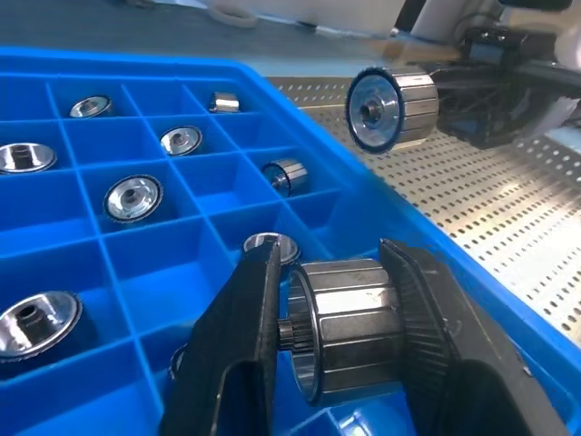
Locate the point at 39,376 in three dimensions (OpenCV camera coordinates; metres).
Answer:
(-0.085, 0.053, 0.117)

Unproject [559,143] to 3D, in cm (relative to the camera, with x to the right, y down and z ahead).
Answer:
(38.5, -11.0, 50.5)

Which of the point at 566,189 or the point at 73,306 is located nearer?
the point at 73,306

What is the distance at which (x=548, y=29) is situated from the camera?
183 millimetres

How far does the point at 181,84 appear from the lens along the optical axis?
30.8 centimetres

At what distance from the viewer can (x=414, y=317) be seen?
71 mm

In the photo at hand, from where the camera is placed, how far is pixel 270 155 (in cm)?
26.9

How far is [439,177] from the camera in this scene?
409 mm

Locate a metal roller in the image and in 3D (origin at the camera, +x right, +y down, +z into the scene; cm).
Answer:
[350,325], at (1.2, 2.2, 7.5)

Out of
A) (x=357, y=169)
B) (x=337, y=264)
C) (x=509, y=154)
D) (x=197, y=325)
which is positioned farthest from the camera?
(x=509, y=154)

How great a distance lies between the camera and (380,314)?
3.04 inches

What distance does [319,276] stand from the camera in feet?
0.271

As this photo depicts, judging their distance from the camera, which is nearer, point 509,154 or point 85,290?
point 85,290

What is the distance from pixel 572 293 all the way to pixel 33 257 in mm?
383

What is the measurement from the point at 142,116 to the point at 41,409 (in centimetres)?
19.3

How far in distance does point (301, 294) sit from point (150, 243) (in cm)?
12.6

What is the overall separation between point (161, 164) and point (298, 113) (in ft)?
0.399

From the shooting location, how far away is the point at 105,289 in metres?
0.174
